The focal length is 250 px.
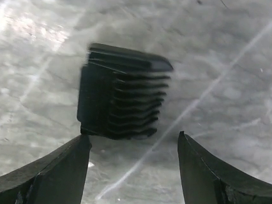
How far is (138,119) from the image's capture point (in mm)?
132

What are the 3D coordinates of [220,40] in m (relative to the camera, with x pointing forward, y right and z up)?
(0.124, 0.042, 0.031)

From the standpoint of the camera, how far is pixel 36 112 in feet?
0.47

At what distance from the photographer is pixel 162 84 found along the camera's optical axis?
13.3 centimetres

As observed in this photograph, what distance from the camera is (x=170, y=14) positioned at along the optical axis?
0.12m

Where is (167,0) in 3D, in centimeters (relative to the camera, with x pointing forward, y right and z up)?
(11.5, 1.4, 4.7)

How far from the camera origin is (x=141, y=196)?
17.5 centimetres

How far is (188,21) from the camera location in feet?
0.39

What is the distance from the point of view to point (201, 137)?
0.15 metres

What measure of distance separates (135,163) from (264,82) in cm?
9.0

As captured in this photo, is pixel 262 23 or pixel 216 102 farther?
pixel 216 102

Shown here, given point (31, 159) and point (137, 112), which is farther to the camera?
point (31, 159)

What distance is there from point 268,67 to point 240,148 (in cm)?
5.4

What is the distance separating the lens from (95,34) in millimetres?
122

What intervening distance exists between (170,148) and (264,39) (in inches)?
3.16

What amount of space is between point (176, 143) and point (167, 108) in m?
0.03

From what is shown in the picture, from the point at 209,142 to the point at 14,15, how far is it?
0.412ft

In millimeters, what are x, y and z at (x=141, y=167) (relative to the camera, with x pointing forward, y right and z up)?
(162, 4, -43)

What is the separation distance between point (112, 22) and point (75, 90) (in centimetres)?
4.2

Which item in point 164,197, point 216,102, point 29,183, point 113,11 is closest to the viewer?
point 29,183

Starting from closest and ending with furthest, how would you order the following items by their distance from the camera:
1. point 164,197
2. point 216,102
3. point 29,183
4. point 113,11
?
point 29,183 → point 113,11 → point 216,102 → point 164,197

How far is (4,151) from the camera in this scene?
0.15 meters

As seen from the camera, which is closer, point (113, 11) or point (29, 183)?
point (29, 183)
